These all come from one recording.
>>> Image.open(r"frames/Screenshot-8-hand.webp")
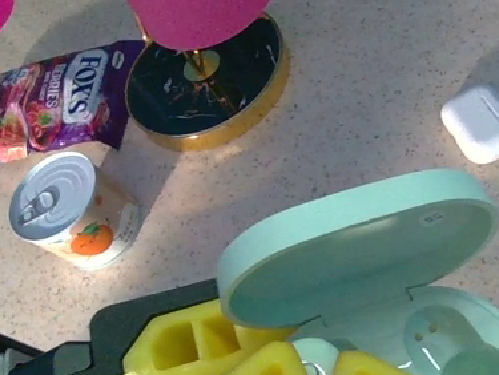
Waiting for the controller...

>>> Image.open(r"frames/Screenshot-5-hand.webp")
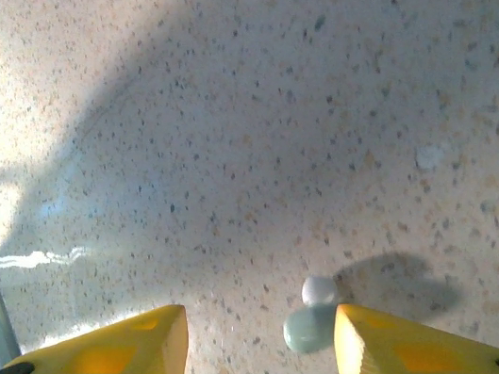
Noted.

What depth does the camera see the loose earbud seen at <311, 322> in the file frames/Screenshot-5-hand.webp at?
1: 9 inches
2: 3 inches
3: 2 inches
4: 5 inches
4
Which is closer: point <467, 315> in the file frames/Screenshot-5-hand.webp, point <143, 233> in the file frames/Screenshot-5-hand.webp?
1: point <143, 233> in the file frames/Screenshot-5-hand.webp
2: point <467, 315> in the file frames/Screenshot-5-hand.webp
2
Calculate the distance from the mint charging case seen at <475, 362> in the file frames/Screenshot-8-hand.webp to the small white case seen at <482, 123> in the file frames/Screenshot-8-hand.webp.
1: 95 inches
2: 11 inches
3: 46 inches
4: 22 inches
2
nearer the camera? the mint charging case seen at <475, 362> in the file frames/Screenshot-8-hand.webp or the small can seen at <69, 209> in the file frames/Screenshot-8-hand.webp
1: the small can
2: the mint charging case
2
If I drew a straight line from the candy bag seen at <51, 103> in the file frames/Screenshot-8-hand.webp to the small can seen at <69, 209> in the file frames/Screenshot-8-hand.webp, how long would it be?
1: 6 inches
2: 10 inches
1
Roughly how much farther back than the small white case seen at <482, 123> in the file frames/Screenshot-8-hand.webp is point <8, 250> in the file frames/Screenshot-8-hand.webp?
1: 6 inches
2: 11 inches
1
